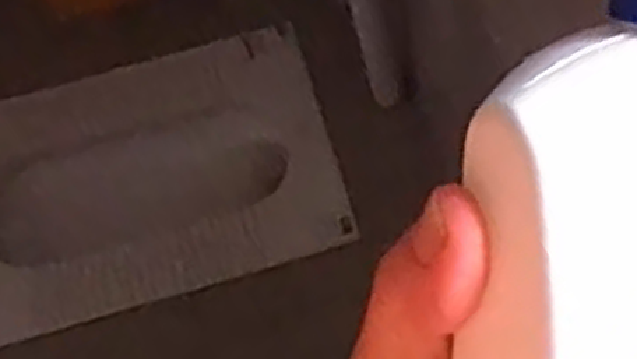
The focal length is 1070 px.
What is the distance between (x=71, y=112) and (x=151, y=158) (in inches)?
5.75

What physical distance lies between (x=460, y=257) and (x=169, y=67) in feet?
5.200

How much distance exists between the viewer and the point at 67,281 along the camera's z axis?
1.577 metres

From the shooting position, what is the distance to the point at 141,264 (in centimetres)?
157.4

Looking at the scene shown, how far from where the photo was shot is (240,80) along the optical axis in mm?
1710

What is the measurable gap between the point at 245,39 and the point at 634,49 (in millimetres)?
1559

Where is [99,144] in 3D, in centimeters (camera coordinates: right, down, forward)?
(-32.5, -5.3, 167.9)

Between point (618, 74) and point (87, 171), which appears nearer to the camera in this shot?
point (618, 74)

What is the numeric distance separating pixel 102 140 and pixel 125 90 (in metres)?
0.093

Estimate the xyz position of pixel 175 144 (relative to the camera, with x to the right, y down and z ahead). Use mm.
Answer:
(-214, -54, 1678)

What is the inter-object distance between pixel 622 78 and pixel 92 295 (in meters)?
1.429

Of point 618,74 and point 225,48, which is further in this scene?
point 225,48

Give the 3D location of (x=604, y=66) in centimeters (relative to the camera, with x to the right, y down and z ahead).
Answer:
(5.4, -2.2, 19.7)

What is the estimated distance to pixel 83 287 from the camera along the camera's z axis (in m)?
1.571

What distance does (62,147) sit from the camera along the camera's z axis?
168.1cm

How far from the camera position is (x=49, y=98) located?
68.31 inches

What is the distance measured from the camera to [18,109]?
1.723 meters

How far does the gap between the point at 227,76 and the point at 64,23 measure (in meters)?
0.373

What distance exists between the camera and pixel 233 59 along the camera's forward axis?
1745mm

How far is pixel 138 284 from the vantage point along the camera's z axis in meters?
1.567
